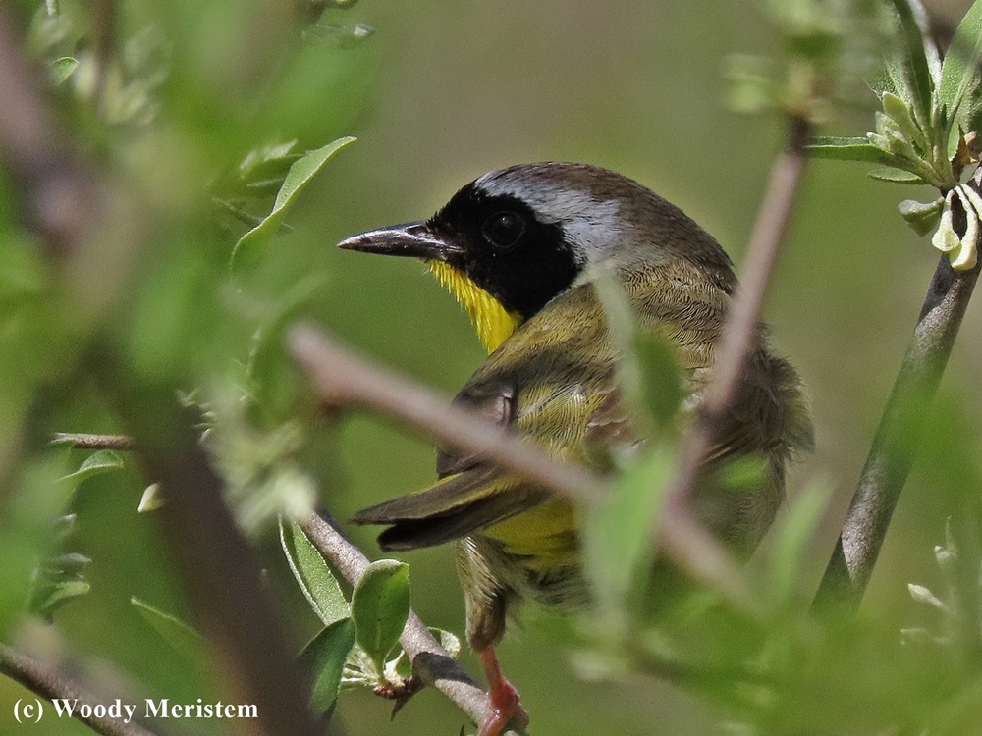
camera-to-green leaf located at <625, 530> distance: 7.5 inches
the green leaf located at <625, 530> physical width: 0.3 inches
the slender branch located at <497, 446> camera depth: 7.3 inches
